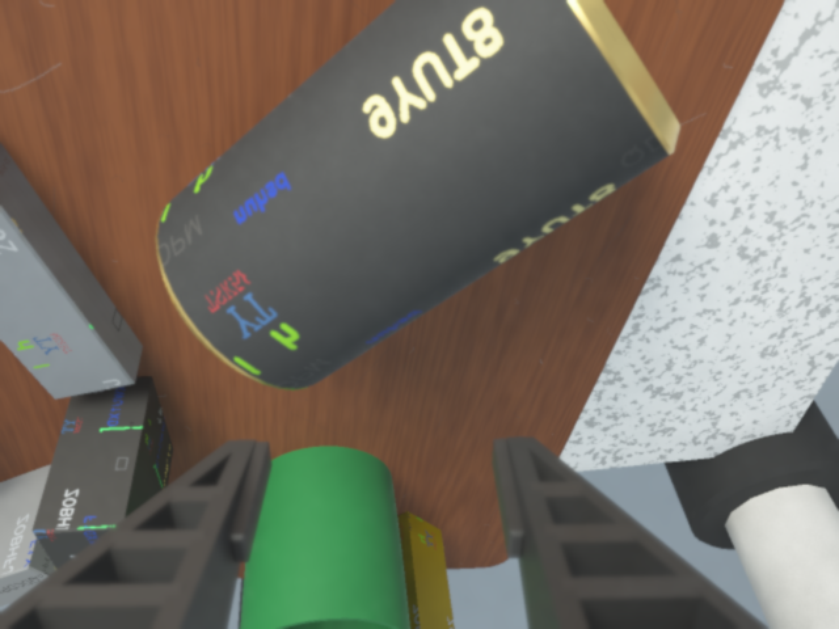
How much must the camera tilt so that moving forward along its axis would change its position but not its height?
Around 44 degrees
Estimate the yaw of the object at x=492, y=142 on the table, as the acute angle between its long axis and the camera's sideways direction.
Around 39 degrees
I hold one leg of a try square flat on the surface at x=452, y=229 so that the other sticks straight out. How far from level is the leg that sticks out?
Around 88 degrees
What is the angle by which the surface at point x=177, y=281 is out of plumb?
Around 36 degrees
